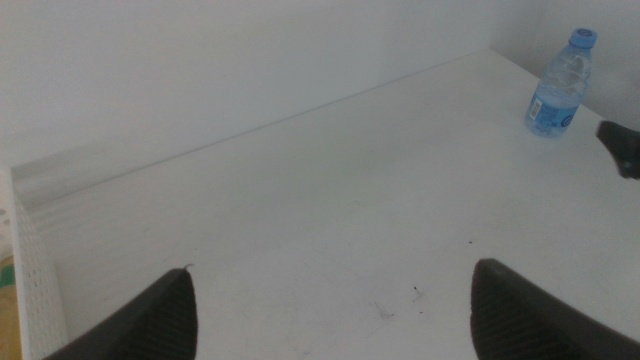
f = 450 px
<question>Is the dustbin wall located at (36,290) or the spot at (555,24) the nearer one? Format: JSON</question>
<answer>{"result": "dustbin wall located at (36,290)"}</answer>
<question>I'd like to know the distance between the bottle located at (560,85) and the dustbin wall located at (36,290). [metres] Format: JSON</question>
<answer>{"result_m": 0.676}</answer>
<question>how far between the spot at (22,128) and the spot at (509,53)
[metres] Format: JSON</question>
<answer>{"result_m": 0.868}</answer>
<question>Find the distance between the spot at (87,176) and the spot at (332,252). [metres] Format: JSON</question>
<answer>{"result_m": 0.350}</answer>
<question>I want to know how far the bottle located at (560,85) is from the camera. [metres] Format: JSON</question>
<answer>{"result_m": 0.635}</answer>
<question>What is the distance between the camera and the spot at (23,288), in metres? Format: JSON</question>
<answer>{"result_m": 0.366}</answer>
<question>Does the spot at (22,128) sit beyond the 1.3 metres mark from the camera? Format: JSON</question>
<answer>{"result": false}</answer>
